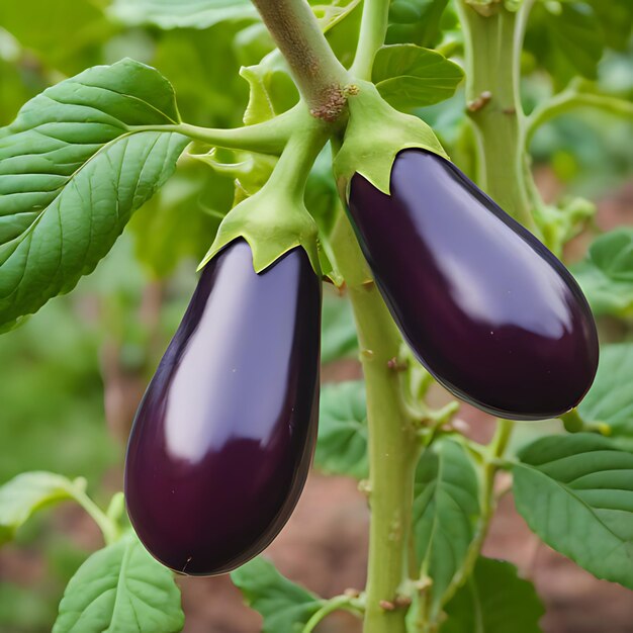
Please report how much more distance separates the camera from the point at x=11, y=15 than from the plant stem near x=240, y=137. No need to be exact. Spell it out. Answer: Five hundred thirty-three millimetres
Estimate how far from the lens the large green leaf near x=444, y=516 is. No need to be exact. Spell it out. Answer: Seven hundred seventy-one millimetres
How far would I have to move to get from the eggplant near x=229, y=416 to the large green leaf near x=444, y=516 in a straight line? No need to be exact. Spell it out. Answer: Two hundred ninety-six millimetres
Does the point at x=628, y=425 appear closer to the camera than the eggplant calyx near x=269, y=229 in this picture? Answer: Nope
the camera and the eggplant near x=229, y=416 less than 1000 millimetres apart? Answer: Yep
